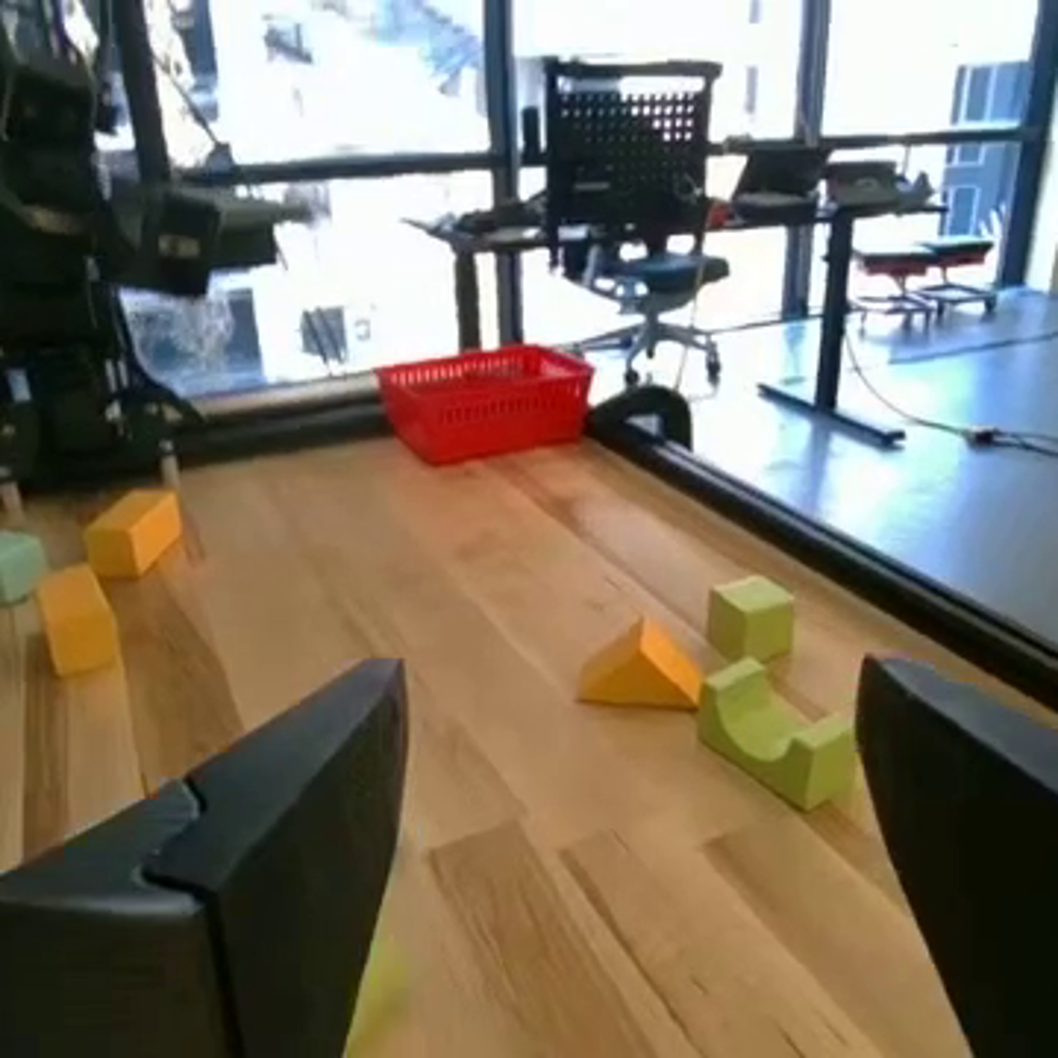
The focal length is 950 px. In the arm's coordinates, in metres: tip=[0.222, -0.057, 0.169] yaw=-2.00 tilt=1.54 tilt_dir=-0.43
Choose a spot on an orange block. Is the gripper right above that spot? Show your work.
Orange block: pixel (642, 674)
Where the gripper would land: below the picture
Gap right in the picture: about 0.024 m
Gap up in the picture: about 0.276 m
Picture right, in the arm's axes = (cos(yaw), sin(yaw)) = (cos(-2.00), sin(-2.00)) = (-0.416, -0.909)
Picture up, in the arm's axes = (-sin(yaw), cos(yaw)) = (0.909, -0.416)
Move = gap right * picture right + gap up * picture up = 0.024 * (-0.416, -0.909) + 0.276 * (0.909, -0.416) = (0.241, -0.137) m
Goal = tip + move = (0.222, -0.057) + (0.241, -0.137) = (0.463, -0.194) m
Length of the move = sqrt(0.241^2 + (-0.137)^2) = 0.277 m
Lined up (within 0.02 m)? 0.277 >= 0.02, so no
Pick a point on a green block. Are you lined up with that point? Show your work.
Green block: pixel (792, 753)
Where the gripper would land: below the picture
Gap right in the picture: about 0.076 m
Gap up in the picture: about 0.211 m
Picture right, in the arm's axes = (cos(yaw), sin(yaw)) = (cos(-2.00), sin(-2.00)) = (-0.416, -0.909)
Picture up, in the arm's axes = (-sin(yaw), cos(yaw)) = (0.909, -0.416)
Move = gap right * picture right + gap up * picture up = 0.076 * (-0.416, -0.909) + 0.211 * (0.909, -0.416) = (0.160, -0.157) m
Goal = tip + move = (0.222, -0.057) + (0.160, -0.157) = (0.382, -0.214) m
Length of the move = sqrt(0.160^2 + (-0.157)^2) = 0.224 m
Lined up (within 0.02 m)? 0.224 >= 0.02, so no
